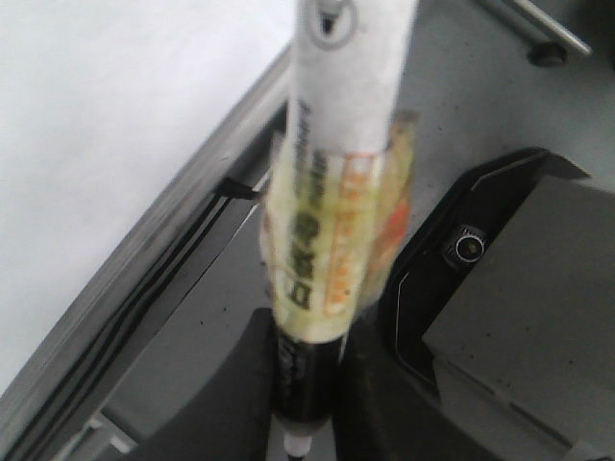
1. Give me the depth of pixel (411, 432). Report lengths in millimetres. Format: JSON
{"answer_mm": 68}
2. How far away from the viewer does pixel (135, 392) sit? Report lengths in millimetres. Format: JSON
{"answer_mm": 1067}
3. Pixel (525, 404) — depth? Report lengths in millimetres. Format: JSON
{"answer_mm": 566}
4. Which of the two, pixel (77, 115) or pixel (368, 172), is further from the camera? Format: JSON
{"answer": "pixel (77, 115)"}
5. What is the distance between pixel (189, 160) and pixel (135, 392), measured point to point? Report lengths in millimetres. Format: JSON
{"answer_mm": 1006}
